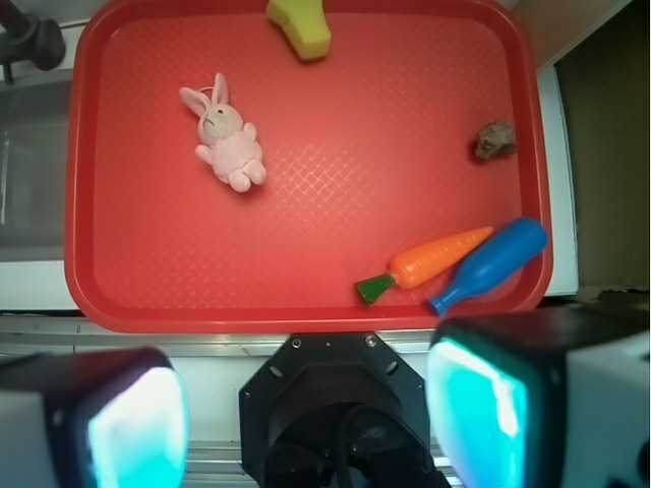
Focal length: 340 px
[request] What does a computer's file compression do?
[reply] It makes files take up less storage space.
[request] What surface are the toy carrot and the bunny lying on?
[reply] A red textured tray
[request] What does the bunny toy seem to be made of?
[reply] It seems to be made of soft, fuzzy fabric.
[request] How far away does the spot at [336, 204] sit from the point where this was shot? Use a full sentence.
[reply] Measured from the camera, the spot at [336, 204] is 289 mm away.
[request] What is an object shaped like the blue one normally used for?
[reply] Holding liquids
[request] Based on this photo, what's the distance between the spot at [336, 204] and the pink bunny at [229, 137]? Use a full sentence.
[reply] Measured point to point, the spot at [336, 204] and the pink bunny at [229, 137] are 103 mm apart.
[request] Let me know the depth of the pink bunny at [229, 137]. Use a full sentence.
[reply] The pink bunny at [229, 137] has a depth from the camera of 260 mm.
